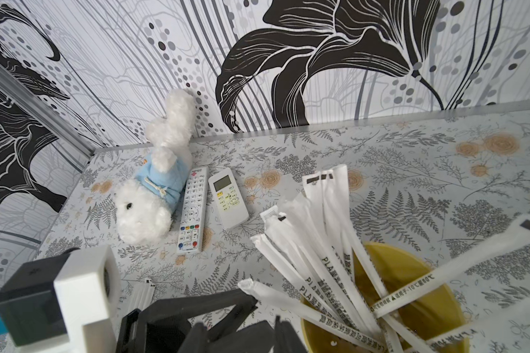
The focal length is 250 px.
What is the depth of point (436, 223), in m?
0.347
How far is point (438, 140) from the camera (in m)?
0.405
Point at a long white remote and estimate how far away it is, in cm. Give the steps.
Pixel: (197, 183)
Endpoints: (188, 252), (199, 167)
Apparent span = √((199 − 188)² + (252 − 167)²) = 86 px
Actual span ≈ 17.4 cm
Depth = focal length × actual span ÷ apparent span = 250 × 17.4 ÷ 86 = 50.6 cm
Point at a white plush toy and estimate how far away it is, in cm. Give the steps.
Pixel: (148, 195)
Endpoints: (131, 243), (185, 91)
Apparent span = √((185 − 131)² + (243 − 91)²) = 161 px
Actual span ≈ 30.2 cm
Depth = focal length × actual span ÷ apparent span = 250 × 30.2 ÷ 161 = 46.9 cm
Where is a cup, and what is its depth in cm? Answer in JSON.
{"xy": [433, 314], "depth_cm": 21.2}
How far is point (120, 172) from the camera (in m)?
0.678
